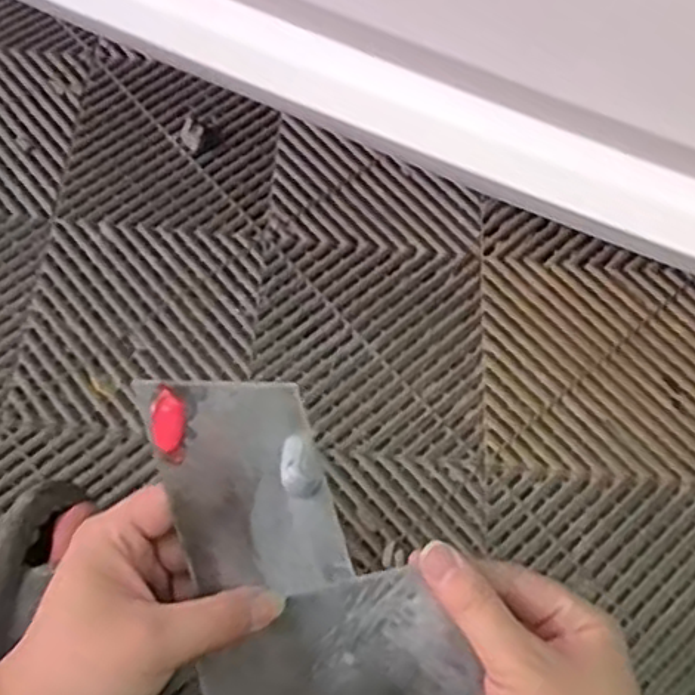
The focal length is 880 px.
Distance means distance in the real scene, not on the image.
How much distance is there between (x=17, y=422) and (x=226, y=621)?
1.344ft

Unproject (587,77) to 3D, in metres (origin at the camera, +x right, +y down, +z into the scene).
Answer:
(0.191, -0.216, 0.706)

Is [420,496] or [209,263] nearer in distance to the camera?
[420,496]

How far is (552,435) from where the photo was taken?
774 millimetres

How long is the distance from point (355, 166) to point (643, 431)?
0.367 meters

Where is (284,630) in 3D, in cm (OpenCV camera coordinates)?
(-3.0, 13.4, 42.3)

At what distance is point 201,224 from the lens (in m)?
0.844

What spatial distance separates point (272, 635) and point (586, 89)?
0.503 metres

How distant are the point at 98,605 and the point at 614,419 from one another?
526 millimetres

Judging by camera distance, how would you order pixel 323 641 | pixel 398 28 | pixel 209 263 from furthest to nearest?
pixel 209 263 > pixel 398 28 > pixel 323 641

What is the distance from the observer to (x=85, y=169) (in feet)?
2.812

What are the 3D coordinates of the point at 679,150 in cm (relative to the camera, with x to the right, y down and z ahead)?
(26.8, -16.0, 72.2)

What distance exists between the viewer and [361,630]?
0.425 meters

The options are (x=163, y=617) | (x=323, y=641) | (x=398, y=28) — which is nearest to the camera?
(x=163, y=617)

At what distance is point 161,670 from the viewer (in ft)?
1.263

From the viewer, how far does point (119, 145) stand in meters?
0.870

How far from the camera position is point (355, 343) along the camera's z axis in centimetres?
79.9

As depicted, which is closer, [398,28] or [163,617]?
[163,617]

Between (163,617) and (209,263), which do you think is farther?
(209,263)

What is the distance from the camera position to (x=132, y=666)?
381 mm

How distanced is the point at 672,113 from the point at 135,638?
0.570 m

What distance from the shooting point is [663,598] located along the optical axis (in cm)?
72.3

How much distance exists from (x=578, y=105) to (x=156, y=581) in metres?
0.506
